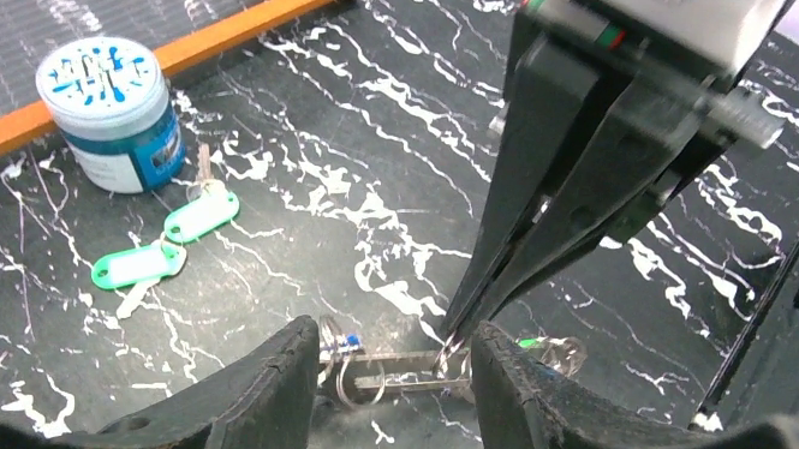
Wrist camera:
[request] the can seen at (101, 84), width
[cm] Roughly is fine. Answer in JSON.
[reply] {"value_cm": 6}
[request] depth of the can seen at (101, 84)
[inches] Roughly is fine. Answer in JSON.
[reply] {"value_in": 11}
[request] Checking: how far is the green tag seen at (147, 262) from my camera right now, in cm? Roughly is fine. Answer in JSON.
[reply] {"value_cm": 31}
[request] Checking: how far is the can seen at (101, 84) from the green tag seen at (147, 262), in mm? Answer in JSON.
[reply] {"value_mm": 102}
